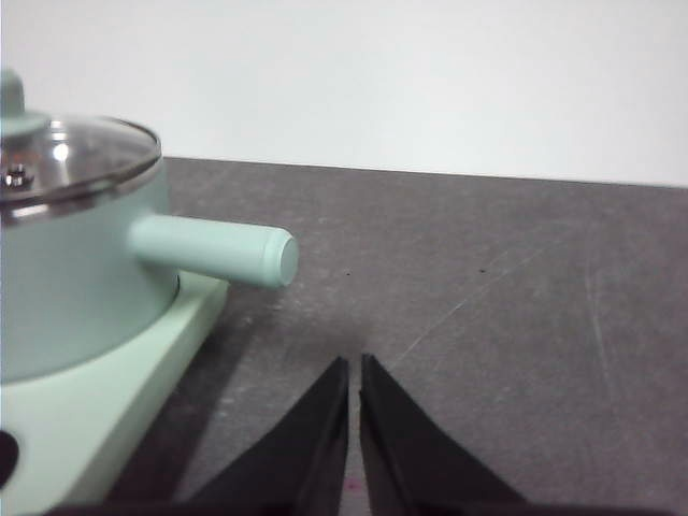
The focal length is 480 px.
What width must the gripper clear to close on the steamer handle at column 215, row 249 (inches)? The steamer handle at column 215, row 249: about 1.1 in.
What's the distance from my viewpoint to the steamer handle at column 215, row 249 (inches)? 9.6 in or so.
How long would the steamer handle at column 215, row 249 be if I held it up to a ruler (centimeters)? That's around 8.9 cm.
